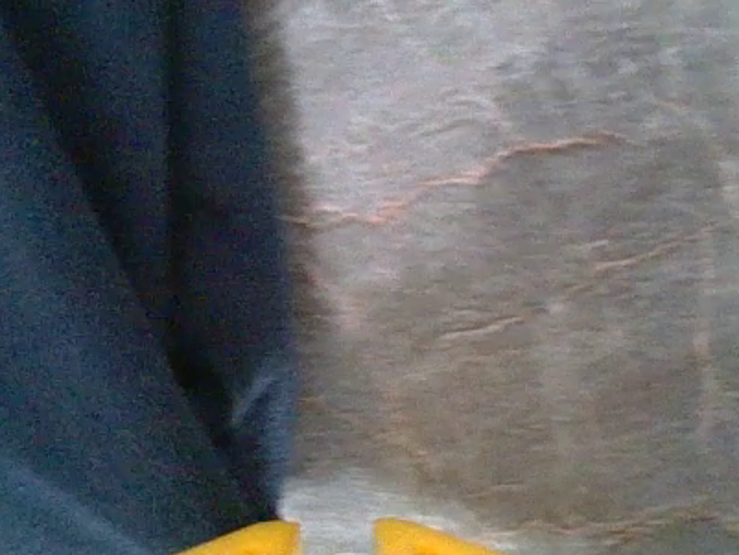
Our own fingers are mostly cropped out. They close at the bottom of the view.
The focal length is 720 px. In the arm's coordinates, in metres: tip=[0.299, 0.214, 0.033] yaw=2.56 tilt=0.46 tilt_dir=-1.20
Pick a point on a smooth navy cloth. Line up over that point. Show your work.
Smooth navy cloth: pixel (19, 371)
Spot straight below the gripper: (377, 498)
Offset right in the image ≈ -0.051 m
Offset up in the image ≈ 0.019 m
Image right, in the arm's axes = (cos(yaw), sin(yaw)) = (cos(2.56), sin(2.56)) = (-0.836, 0.549)
Image up, in the arm's axes = (-sin(yaw), cos(yaw)) = (-0.549, -0.836)
Move = offset right * image right + offset up * image up = -0.051 * (-0.836, 0.549) + 0.019 * (-0.549, -0.836) = (0.032, -0.044) m
Target = tip + move = (0.299, 0.214) + (0.032, -0.044) = (0.331, 0.170) m
Distance to move = sqrt(0.032^2 + (-0.044)^2) = 0.054 m
Lined up before the move (within 0.02 m)? 0.054 >= 0.02, so no
